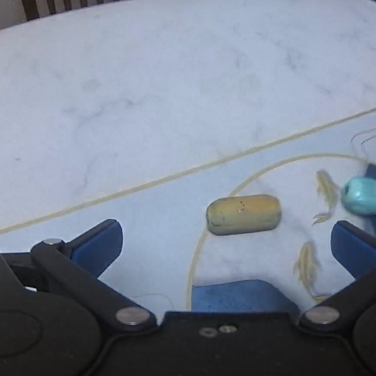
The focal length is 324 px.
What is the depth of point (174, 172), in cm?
24.6
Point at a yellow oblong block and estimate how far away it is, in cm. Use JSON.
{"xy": [243, 214], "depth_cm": 21.5}
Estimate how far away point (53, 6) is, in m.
0.802
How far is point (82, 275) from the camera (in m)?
0.072
